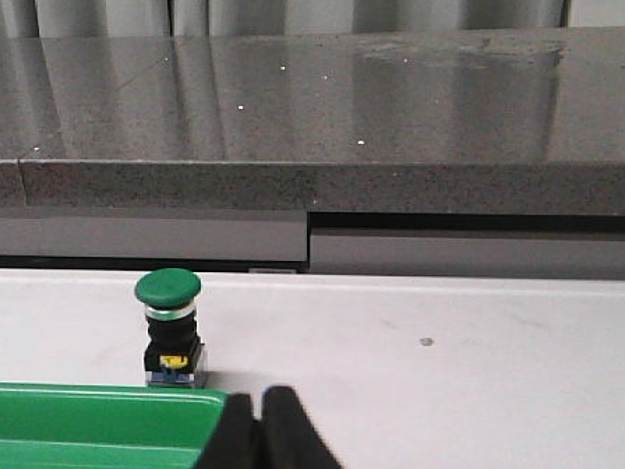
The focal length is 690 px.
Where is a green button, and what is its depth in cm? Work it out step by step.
Position in the image: (166, 288)
Opposite edges: (136, 288), (200, 288)
Size in pixels = 200 - 136 = 64 px
Physical size ~ 3.6 cm
Depth = focal length * physical size / size in pixels = 690 * 3.6 / 64 = 38.8 cm
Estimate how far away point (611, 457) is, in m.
0.367
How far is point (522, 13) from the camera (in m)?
1.062
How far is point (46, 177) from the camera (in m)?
0.535
